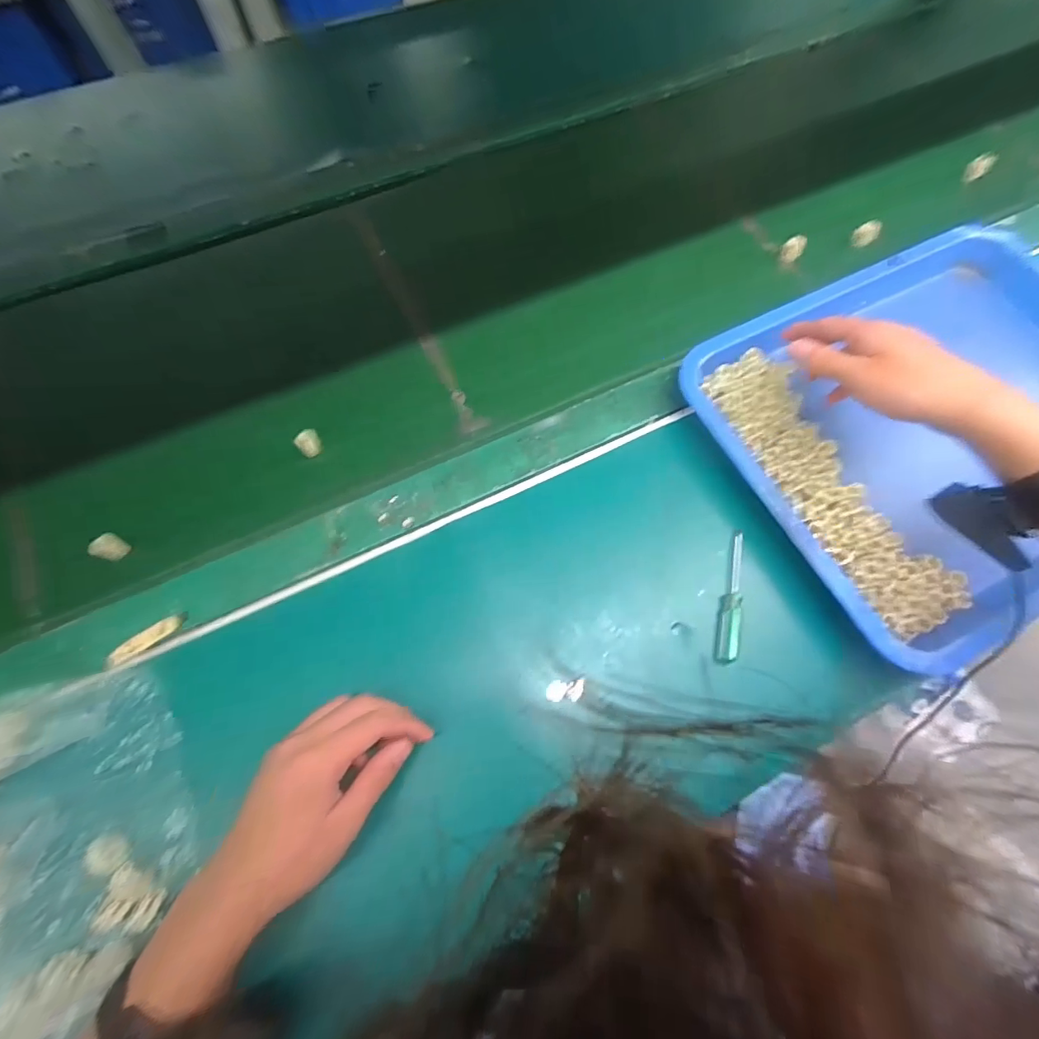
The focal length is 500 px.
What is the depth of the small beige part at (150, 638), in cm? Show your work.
Opposite edges: (105, 666), (185, 616)
True span: about 7.8 cm
Apparent span = sqrt((185 - 105)^2 + (666 - 616)^2) = 94 px
Depth = focal length * true span / apparent span = 500 * 7.8 / 94 = 41.5 cm
